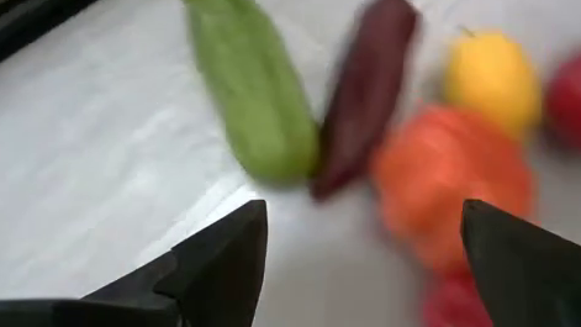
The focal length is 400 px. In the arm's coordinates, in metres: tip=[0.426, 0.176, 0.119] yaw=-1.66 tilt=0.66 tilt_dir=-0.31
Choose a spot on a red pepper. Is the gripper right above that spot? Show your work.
Red pepper: pixel (457, 320)
Where the gripper would land: (310, 247)
Gap right in the image ~ 0.065 m
Gap up in the image ~ -0.035 m
Image right, in the arm's axes = (cos(yaw), sin(yaw)) = (cos(-1.66), sin(-1.66)) = (-0.089, -0.996)
Image up, in the arm's axes = (-sin(yaw), cos(yaw)) = (0.996, -0.089)
Move = gap right * image right + gap up * image up = 0.065 * (-0.089, -0.996) + (-0.035) * (0.996, -0.089) = (-0.041, -0.062) m
New position = tip + move = (0.426, 0.176) + (-0.041, -0.062) = (0.385, 0.114) m
Length of the move = sqrt((-0.041)**2 + (-0.062)**2) = 0.074 m
Lined up (within 0.02 m)? 0.074 >= 0.02, so no
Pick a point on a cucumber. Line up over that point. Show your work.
Cucumber: pixel (243, 61)
Where the gripper would land: (310, 247)
Gap right in the image ~ -0.041 m
Gap up in the image ~ 0.087 m
Image right, in the arm's axes = (cos(yaw), sin(yaw)) = (cos(-1.66), sin(-1.66)) = (-0.089, -0.996)
Image up, in the arm's axes = (-sin(yaw), cos(yaw)) = (0.996, -0.089)
Move = gap right * image right + gap up * image up = -0.041 * (-0.089, -0.996) + 0.087 * (0.996, -0.089) = (0.090, 0.033) m
New position = tip + move = (0.426, 0.176) + (0.090, 0.033) = (0.516, 0.209) m
Length of the move = sqrt(0.090**2 + 0.033**2) = 0.096 m
Lined up before the move (within 0.02 m)? 0.096 >= 0.02, so no
